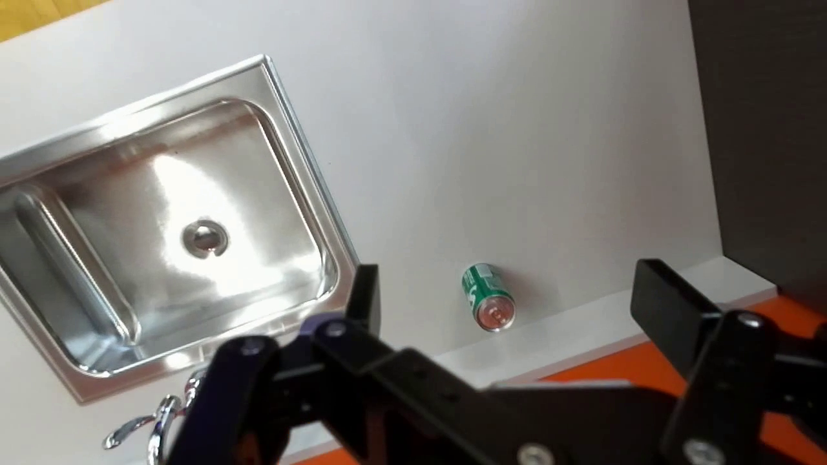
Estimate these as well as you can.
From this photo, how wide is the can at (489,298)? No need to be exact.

5 centimeters.

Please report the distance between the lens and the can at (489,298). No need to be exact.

61 centimeters.

